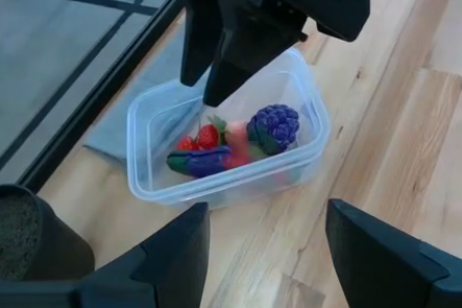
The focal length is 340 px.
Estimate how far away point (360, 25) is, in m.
0.181
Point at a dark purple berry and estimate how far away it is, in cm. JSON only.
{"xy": [274, 127], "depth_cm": 32.3}
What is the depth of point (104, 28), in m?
2.270
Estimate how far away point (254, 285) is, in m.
0.300
